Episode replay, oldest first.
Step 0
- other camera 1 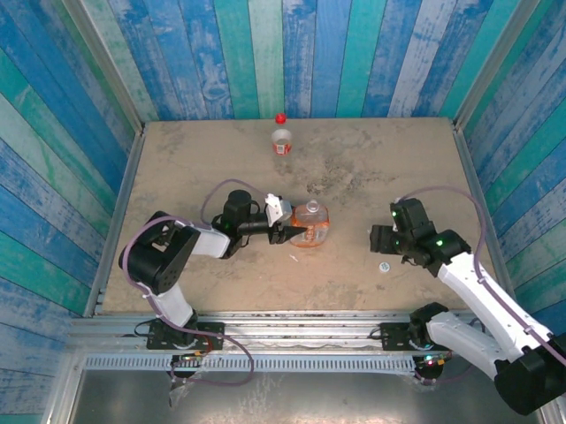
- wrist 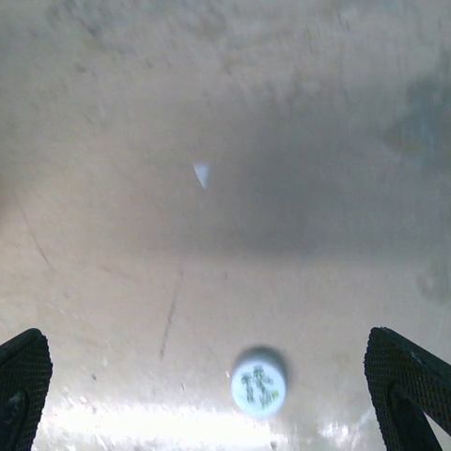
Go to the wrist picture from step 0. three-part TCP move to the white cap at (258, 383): Right by 0.027 m, down by 0.090 m, forward by 0.062 m
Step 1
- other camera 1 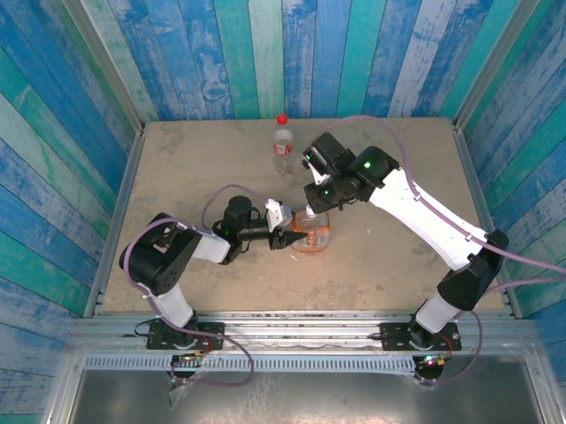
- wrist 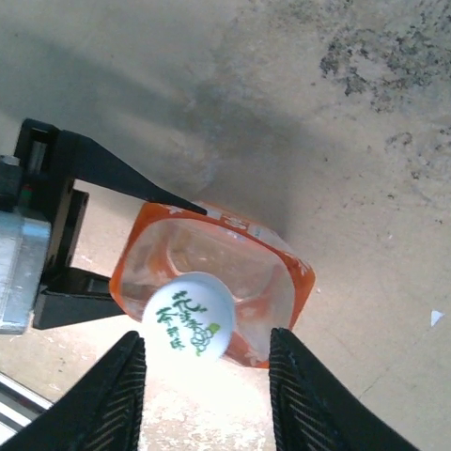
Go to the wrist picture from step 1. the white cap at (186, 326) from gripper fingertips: 0.026 m
